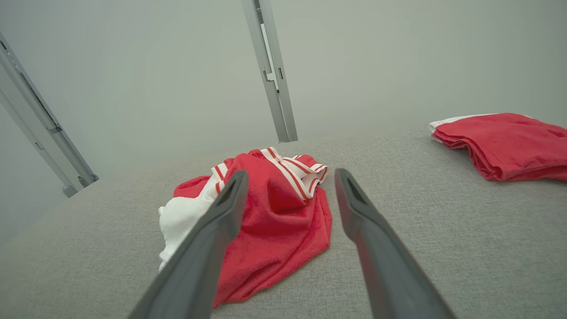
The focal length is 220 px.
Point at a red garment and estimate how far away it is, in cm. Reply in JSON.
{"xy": [282, 238], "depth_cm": 22.3}
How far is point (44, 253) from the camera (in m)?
0.343
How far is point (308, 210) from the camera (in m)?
0.244
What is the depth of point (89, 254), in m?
0.312
